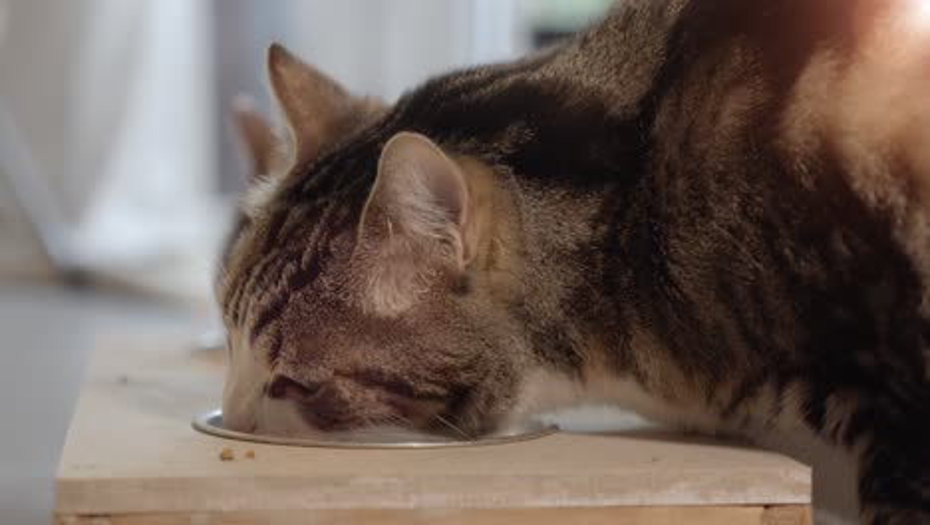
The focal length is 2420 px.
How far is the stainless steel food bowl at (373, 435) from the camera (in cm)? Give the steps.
Edge pixels: (192, 423), (546, 435)
Actual span ≈ 12.9 cm
Span in pixels = √((546 − 192)² + (435 − 423)²) = 354 px
Depth = focal length × actual span / span in pixels = 2420 × 12.9 / 354 = 88.2 cm
